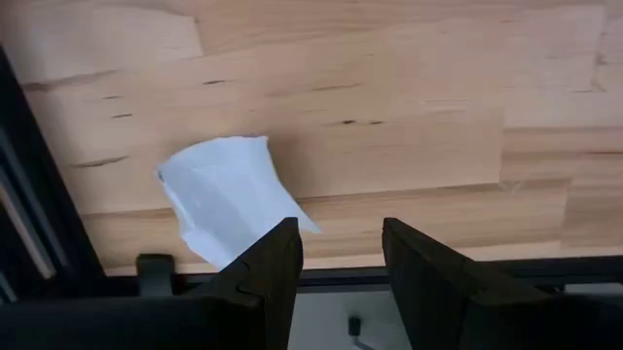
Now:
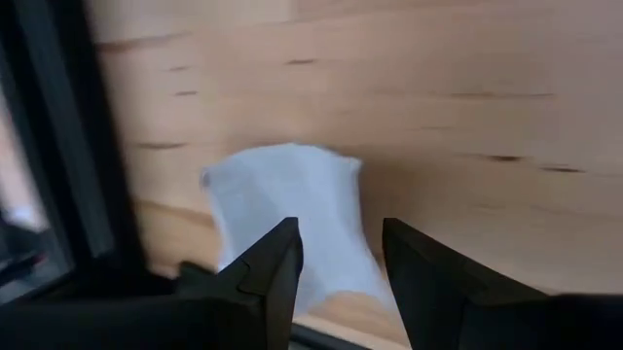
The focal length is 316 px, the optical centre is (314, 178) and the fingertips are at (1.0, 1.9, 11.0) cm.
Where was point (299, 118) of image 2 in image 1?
[218, 120]
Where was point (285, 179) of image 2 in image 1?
[220, 163]
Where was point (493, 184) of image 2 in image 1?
[346, 138]
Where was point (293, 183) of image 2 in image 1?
[226, 164]
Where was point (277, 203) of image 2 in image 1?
[217, 183]
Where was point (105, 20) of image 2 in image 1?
[24, 65]
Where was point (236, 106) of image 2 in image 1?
[167, 119]
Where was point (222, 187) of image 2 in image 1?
[173, 179]
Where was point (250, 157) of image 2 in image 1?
[190, 153]
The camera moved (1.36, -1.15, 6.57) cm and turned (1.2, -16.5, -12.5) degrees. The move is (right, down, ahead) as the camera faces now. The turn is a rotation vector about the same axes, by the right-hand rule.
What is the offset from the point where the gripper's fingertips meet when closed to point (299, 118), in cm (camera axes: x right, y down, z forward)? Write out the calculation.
Same point in image 1: (218, 120)
Lens distortion: small
Without the rotation = (218, 120) rotated by (-1.2, 16.5, 12.5) degrees = (325, 120)
Parallax in x = 325 − 299 = 26 px
Pixels from centre = 325 − 314 = 11 px
Depth = (focal length × move right − pixels from centre × move ahead) / parallax = (316 × 1.36 − 11 × 6.57) / 26 = (429.76 − 72.27) / 26 = 357.49 / 26 = 13.7 cm
Right of the camera = (x − centre x) × depth / focal length = (299 − 314) × 13.7 / 316 = -0.7 cm
Down from the camera = (y − centre y) × depth / focal length = (118 − 178) × 13.7 / 316 = -2.6 cm
From the fingertips = (right, down, depth) − fingertips = (-0.7, -2.6, 13.7) − (1.0, 1.9, 11.0) = (-1.7, -4.5, 2.7) cm
Between the fingers? no
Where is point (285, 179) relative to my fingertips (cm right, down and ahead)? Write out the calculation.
Same point in image 1: (220, 163)
Lens distortion: small
Without the rotation = (220, 163) rotated by (-1.2, 16.5, 12.5) degrees = (317, 161)
Parallax in x = 317 − 285 = 32 px
Pixels from centre = 317 − 314 = 3 px
Depth = (focal length × move right − pixels from centre × move ahead) / parallax = (316 × 1.36 − 3 × 6.57) / 32 = (429.76 − 19.71) / 32 = 410.05 / 32 = 12.8 cm
Right of the camera = (x − centre x) × depth / focal length = (285 − 314) × 12.8 / 316 = -1.2 cm
Down from the camera = (y − centre y) × depth / focal length = (179 − 178) × 12.8 / 316 = 0.0 cm
From the fingertips = (right, down, depth) − fingertips = (-1.2, 0.0, 12.8) − (1.0, 1.9, 11.0) = (-2.2, -1.9, 1.8) cm
Between the fingers? no
